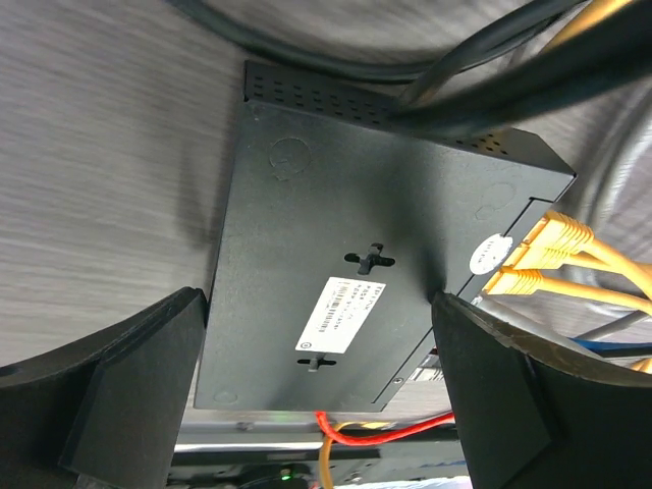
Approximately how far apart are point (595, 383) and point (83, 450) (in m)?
0.089

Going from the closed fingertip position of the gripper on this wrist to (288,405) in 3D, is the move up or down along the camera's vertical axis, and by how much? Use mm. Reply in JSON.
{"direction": "down", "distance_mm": 58}

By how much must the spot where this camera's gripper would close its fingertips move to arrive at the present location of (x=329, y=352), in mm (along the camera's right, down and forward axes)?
(4, 26, 16)

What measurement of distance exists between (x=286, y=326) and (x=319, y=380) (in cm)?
4.5

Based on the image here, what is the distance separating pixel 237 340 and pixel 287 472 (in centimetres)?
22.7

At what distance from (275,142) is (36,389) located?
6.7 cm

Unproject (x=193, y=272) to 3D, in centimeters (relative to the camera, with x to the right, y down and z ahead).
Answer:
(-5.4, 1.0, 16.1)

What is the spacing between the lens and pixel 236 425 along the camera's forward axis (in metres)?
0.287

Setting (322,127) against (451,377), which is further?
(451,377)

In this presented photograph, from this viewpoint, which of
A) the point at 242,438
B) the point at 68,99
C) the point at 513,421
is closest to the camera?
the point at 513,421

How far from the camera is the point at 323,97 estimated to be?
0.101m

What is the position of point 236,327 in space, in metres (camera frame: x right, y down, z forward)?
(-0.032, 0.029, 0.144)

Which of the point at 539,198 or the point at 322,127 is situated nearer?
the point at 322,127

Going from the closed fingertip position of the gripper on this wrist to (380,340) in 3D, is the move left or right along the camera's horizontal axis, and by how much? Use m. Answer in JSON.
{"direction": "right", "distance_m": 0.025}

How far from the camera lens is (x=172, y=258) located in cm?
15.4

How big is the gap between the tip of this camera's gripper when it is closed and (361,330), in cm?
2.3

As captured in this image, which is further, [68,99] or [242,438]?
[242,438]

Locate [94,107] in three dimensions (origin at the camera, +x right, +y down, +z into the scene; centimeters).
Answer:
(-6.4, -3.9, 10.9)

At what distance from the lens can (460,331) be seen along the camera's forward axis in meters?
0.119

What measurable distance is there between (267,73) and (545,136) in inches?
4.24

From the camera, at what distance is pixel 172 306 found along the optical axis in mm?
121

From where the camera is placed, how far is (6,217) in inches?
5.03

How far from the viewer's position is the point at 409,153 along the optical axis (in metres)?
0.102

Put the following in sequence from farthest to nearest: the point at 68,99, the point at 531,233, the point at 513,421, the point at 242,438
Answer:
1. the point at 242,438
2. the point at 531,233
3. the point at 68,99
4. the point at 513,421

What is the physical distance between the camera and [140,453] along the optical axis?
96 mm

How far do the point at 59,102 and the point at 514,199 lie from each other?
131mm

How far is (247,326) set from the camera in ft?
0.474
